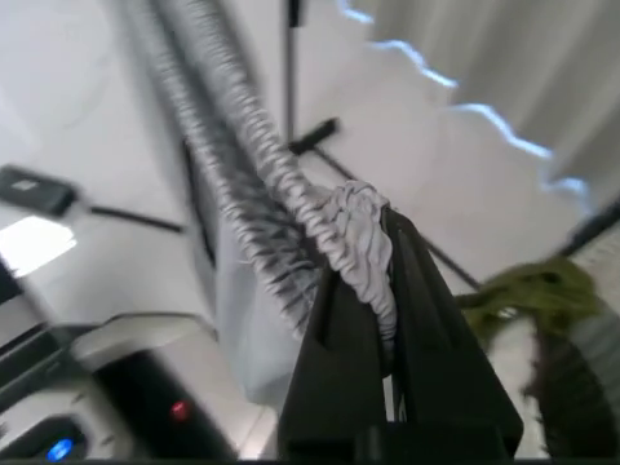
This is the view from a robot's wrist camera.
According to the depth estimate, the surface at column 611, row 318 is 79.2 cm from the camera.
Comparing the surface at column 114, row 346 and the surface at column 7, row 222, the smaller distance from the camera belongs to the surface at column 114, row 346.
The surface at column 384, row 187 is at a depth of 125.7 cm.
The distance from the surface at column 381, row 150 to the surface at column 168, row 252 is 71.8 cm.
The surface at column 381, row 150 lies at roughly 134.2 cm from the camera.
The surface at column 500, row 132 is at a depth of 140.1 cm.
